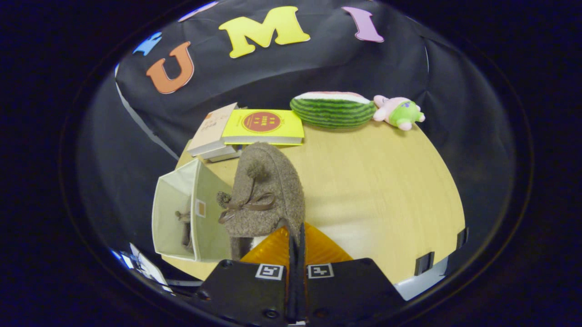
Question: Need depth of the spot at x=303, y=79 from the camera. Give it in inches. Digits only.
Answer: 22.4

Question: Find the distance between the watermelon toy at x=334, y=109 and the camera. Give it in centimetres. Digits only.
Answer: 40.6

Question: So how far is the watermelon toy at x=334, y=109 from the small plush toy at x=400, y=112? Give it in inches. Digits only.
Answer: 8.8

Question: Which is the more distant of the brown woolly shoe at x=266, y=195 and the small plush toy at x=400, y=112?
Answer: small plush toy

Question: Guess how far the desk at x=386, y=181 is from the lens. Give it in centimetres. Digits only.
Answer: 34.8

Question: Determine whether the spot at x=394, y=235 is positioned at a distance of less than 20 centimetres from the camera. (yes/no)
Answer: No.

